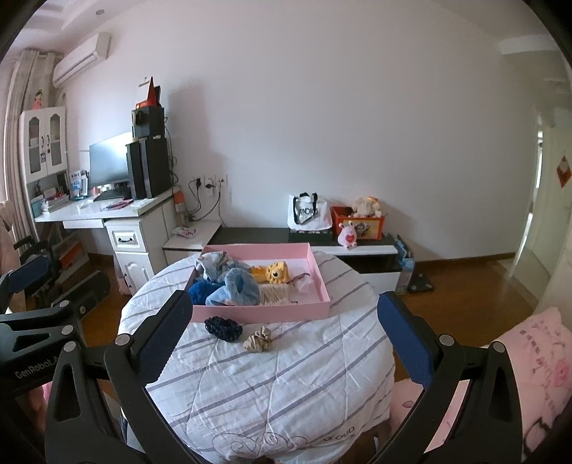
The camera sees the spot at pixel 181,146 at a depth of 4.5 ft.
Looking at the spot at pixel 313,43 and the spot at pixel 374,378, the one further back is the spot at pixel 313,43.
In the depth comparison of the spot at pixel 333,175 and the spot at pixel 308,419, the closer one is the spot at pixel 308,419.
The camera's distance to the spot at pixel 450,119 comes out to 4.1 ft.
